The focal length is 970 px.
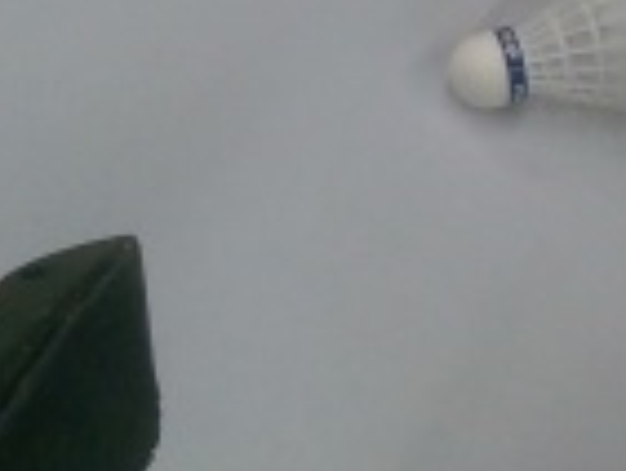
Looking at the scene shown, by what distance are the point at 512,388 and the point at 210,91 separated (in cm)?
13.4

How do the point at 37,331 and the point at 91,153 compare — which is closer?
the point at 37,331

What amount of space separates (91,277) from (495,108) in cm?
26.7

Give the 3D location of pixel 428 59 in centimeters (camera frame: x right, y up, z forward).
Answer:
(4.1, 6.2, 33.6)

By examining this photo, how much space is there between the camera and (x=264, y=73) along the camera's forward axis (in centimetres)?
32.2

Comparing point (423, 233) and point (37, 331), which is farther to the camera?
point (423, 233)

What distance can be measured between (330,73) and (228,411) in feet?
0.392

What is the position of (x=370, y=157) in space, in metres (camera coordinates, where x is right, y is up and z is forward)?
(0.020, 0.025, 0.315)

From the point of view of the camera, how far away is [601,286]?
1.009ft

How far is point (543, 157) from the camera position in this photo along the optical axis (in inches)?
12.82

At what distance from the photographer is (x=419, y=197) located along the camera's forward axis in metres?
0.311

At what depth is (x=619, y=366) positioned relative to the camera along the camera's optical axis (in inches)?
11.65

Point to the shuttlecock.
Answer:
(583, 55)

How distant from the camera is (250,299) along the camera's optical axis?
287 mm

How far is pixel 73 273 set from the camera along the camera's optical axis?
0.082 metres

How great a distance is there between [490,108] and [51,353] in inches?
10.75

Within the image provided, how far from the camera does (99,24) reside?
1.045 ft
